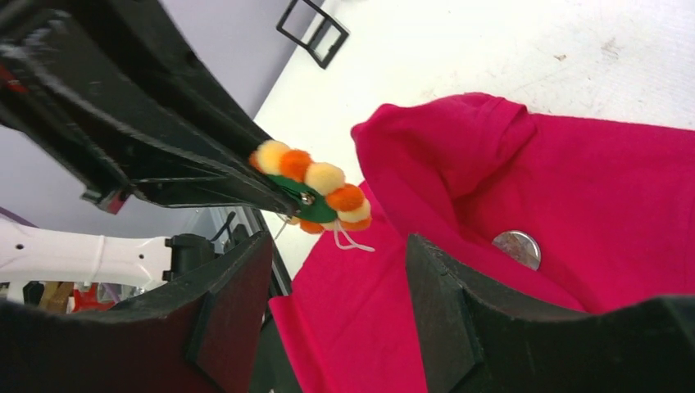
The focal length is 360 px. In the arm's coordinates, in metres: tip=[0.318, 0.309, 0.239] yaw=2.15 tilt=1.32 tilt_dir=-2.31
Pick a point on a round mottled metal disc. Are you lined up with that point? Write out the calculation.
Round mottled metal disc: at (517, 245)
Spot straight below the gripper: (524, 282)
Gap right in the image ≈ 0.001 m
Gap up in the image ≈ 0.032 m
Image right, in the arm's axes = (cos(yaw), sin(yaw)) = (cos(2.15), sin(2.15)) = (-0.547, 0.837)
Image up, in the arm's axes = (-sin(yaw), cos(yaw)) = (-0.837, -0.547)
Move = gap right × image right + gap up × image up = 0.001 × (-0.547, 0.837) + 0.032 × (-0.837, -0.547) = (-0.027, -0.017) m
Goal = tip + move = (0.318, 0.309) + (-0.027, -0.017) = (0.291, 0.292) m
Distance to move = √((-0.027)² + (-0.017)²) = 0.032 m
Lined up (within 0.02 m)? 0.032 ≥ 0.02, so no
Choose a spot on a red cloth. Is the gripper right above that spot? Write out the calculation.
Red cloth: at (580, 182)
Spot straight below the gripper: (524, 282)
Gap right in the image ≈ 0.058 m
Gap up in the image ≈ 0.076 m
Image right, in the arm's axes = (cos(yaw), sin(yaw)) = (cos(2.15), sin(2.15)) = (-0.547, 0.837)
Image up, in the arm's axes = (-sin(yaw), cos(yaw)) = (-0.837, -0.547)
Move = gap right × image right + gap up × image up = 0.058 × (-0.547, 0.837) + 0.076 × (-0.837, -0.547) = (-0.095, 0.007) m
Goal = tip + move = (0.318, 0.309) + (-0.095, 0.007) = (0.223, 0.316) m
Distance to move = √((-0.095)² + 0.007²) = 0.095 m
Lined up (within 0.02 m)? 0.095 ≥ 0.02, so no
